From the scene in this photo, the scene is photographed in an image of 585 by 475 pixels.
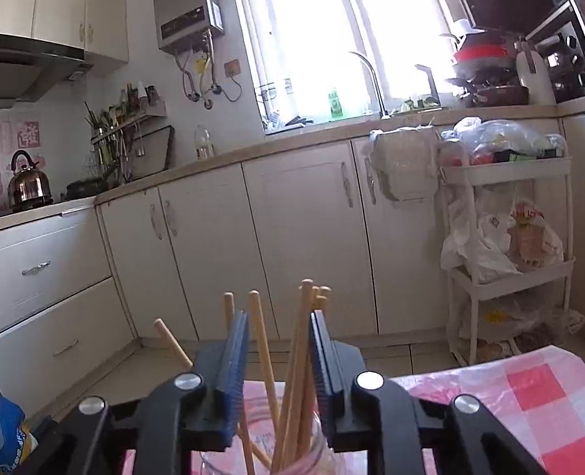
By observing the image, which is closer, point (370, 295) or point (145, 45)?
point (370, 295)

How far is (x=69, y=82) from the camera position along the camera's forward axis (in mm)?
1512

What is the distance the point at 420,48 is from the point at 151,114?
147.8 cm

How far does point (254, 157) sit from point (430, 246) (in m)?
0.638

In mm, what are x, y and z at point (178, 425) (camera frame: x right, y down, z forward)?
(-26, 43, 61)

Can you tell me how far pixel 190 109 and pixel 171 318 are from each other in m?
1.110

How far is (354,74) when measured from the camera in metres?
1.435

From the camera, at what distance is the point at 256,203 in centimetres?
107.0

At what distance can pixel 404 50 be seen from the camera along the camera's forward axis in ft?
4.414

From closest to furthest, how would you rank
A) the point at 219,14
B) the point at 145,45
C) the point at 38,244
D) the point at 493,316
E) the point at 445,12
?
the point at 493,316 < the point at 38,244 < the point at 445,12 < the point at 219,14 < the point at 145,45

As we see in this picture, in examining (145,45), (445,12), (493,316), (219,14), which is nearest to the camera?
(493,316)

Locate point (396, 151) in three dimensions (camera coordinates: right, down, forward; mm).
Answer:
(272, -226, 783)

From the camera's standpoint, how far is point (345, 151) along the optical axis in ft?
3.128

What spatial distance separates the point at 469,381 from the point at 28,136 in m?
2.121

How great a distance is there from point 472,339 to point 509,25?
1314mm

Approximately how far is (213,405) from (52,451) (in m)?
0.045

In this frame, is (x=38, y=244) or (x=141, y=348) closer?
(x=38, y=244)

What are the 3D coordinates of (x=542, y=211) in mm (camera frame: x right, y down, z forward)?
(786, -85, 768)

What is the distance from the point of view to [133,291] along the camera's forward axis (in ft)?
4.320

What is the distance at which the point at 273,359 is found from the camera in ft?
3.863

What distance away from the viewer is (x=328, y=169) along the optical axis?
0.981m

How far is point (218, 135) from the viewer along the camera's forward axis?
1593mm

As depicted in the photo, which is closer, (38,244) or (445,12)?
(38,244)
